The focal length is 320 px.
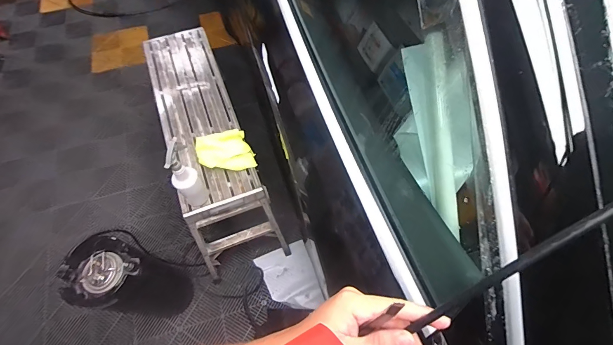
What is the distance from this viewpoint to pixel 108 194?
184.3 centimetres

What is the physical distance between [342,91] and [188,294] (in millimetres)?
1201

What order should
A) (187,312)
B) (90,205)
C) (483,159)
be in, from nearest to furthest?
(483,159) < (187,312) < (90,205)

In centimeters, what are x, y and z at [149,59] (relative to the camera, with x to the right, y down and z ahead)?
(-76.8, -55.4, 156.3)

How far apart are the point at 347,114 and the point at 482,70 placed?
82.6 cm

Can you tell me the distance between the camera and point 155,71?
1.523 m

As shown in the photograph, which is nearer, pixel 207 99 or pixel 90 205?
pixel 207 99

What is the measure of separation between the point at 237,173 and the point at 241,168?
0.024 meters

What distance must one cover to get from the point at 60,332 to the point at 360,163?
1.734 m

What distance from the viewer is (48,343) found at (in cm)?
151.7

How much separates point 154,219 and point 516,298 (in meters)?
1.736

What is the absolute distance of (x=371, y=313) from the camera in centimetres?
29.2

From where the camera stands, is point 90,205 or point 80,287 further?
point 90,205

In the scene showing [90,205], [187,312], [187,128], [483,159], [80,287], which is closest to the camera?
[483,159]

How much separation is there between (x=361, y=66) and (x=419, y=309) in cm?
98.8

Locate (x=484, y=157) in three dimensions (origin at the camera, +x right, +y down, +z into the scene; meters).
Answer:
(0.216, -0.018, 0.388)

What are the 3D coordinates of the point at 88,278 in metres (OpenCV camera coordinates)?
(-0.702, 0.341, 1.031)

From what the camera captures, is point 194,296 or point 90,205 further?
point 90,205

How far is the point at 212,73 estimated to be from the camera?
5.027 ft

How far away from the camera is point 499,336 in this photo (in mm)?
407

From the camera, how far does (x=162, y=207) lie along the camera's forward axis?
175.0cm

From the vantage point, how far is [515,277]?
375 mm

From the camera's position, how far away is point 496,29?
367mm
